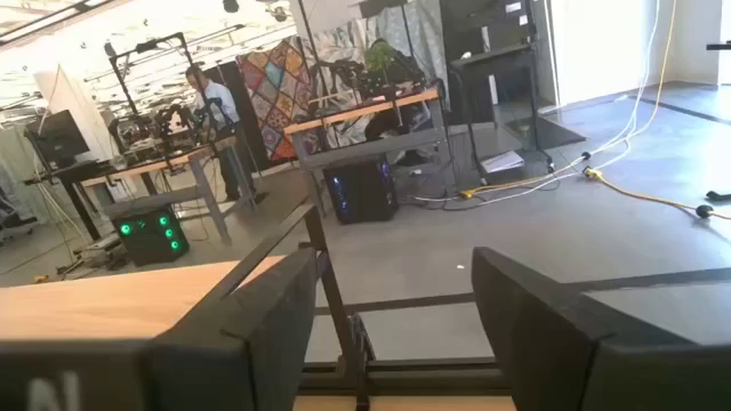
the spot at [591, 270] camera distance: 1.8 m
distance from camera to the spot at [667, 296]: 1.5 m
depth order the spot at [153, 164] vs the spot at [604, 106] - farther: The spot at [604, 106]
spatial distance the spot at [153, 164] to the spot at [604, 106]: 4.7 m
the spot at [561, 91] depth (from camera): 4.1 m
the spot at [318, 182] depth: 3.5 m
